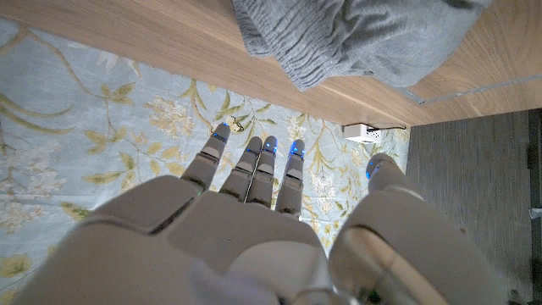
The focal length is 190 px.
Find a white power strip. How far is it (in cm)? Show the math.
Pixel: (356, 134)
Edges: (343, 133), (380, 133)
Size in the image = 380 − 343 = 37 px
Real size ≈ 14.2 cm
Depth = focal length × real size ÷ size in the image = 190 × 14.2 ÷ 37 = 72.9 cm
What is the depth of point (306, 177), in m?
0.610
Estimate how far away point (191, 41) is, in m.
0.304
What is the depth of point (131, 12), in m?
0.253
